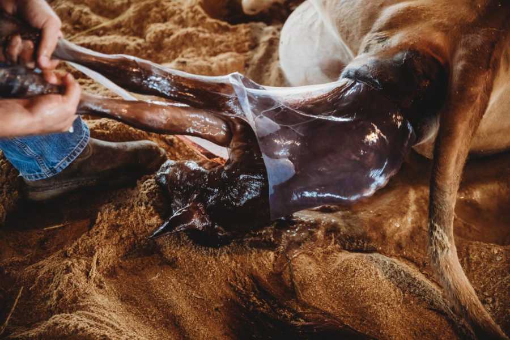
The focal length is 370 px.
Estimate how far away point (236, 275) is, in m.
0.58
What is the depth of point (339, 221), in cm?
68.7
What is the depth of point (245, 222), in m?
0.59
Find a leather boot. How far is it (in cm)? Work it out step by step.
Location: (100, 169)
Opposite edges: (24, 192), (162, 149)
Size in pixels = √((162 − 24)² + (192 − 149)²) = 145 px
Real size ≈ 28.0 cm
Distance = focal length × real size ÷ size in pixels = 370 × 28.0 ÷ 145 = 71.4 cm
